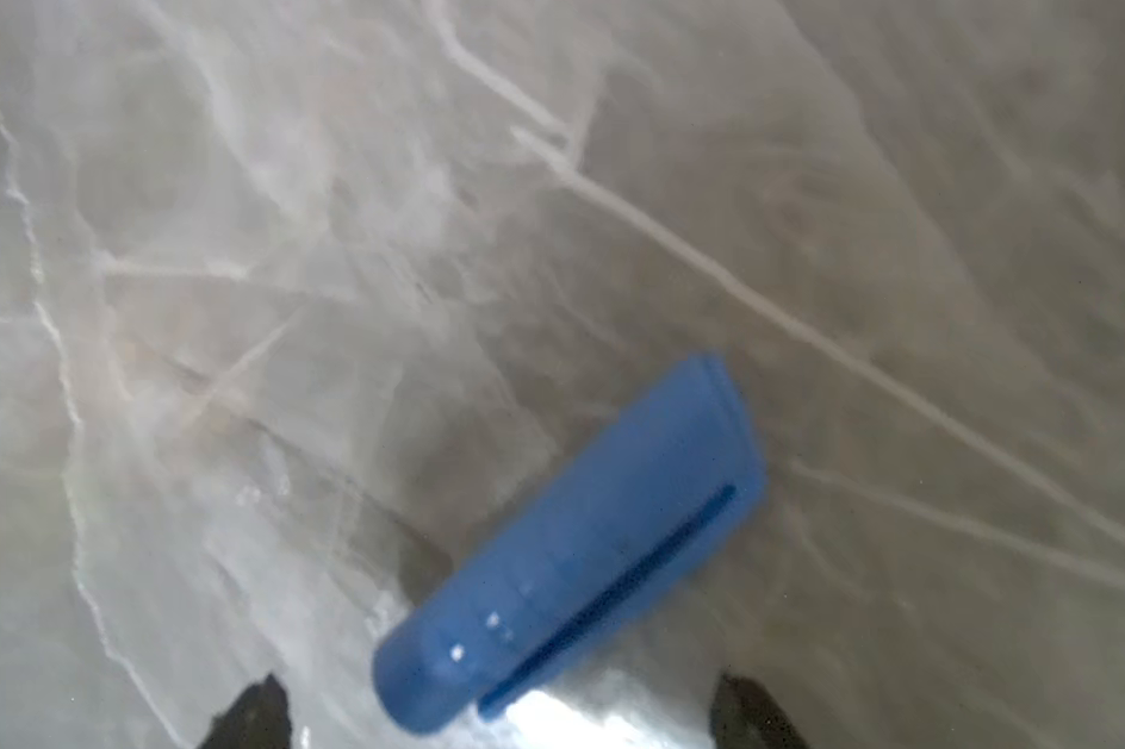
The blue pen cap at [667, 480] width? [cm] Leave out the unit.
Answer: 1.8
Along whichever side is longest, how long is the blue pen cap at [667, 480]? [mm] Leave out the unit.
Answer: 57
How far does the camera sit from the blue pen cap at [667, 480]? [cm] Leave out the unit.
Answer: 9.2
